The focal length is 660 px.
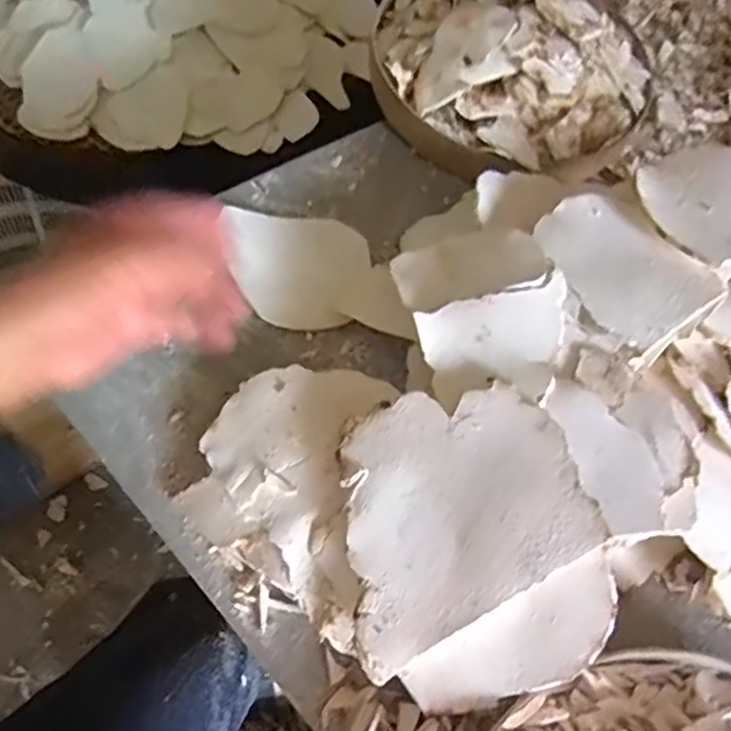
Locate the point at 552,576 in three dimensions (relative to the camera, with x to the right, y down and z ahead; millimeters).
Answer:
(112, 128, 390)

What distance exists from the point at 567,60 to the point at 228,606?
0.581 meters

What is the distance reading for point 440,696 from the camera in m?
0.376

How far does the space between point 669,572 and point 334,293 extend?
13.49 inches

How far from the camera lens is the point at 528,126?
696 millimetres

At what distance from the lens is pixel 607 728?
383 mm

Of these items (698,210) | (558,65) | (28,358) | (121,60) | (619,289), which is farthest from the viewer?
(121,60)

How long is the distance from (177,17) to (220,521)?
0.901m

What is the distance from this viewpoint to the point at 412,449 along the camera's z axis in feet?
1.430

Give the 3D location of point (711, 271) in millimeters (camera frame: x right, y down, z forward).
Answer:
(268, -70, 537)

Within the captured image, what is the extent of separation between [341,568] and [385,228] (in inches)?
13.56

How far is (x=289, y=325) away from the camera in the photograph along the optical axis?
0.557 metres

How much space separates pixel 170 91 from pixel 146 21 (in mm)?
102

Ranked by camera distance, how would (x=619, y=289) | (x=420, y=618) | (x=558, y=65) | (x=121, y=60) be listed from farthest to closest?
(x=121, y=60), (x=558, y=65), (x=619, y=289), (x=420, y=618)

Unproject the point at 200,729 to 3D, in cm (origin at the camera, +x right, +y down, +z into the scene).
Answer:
(-12.8, 28.2, 47.9)

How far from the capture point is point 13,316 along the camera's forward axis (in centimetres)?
28.9

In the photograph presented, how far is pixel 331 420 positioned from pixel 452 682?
0.189 meters

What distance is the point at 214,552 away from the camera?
1.438 ft

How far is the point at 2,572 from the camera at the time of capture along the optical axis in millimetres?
932

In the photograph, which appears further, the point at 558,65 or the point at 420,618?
the point at 558,65

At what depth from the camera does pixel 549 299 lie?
0.497 meters

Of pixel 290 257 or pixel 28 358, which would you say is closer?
pixel 28 358

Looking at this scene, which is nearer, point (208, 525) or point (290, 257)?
point (208, 525)
